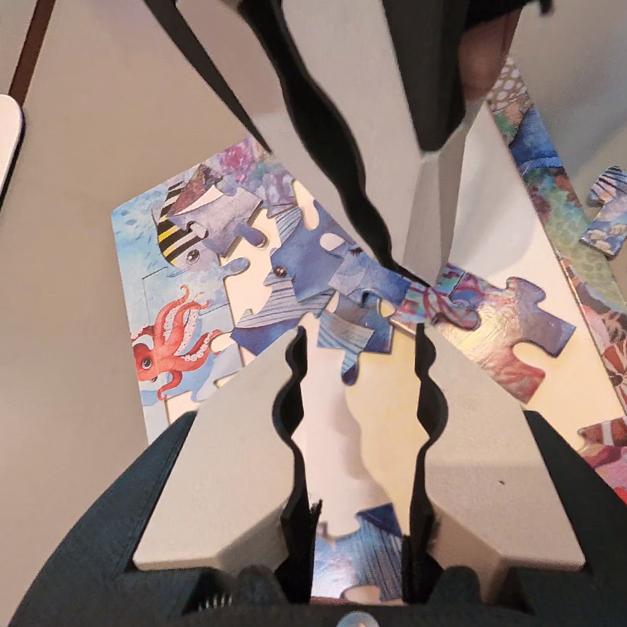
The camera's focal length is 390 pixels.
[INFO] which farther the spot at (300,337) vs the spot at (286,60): The spot at (300,337)
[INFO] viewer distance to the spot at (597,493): 6.2 cm
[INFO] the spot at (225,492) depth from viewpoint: 7.1 cm
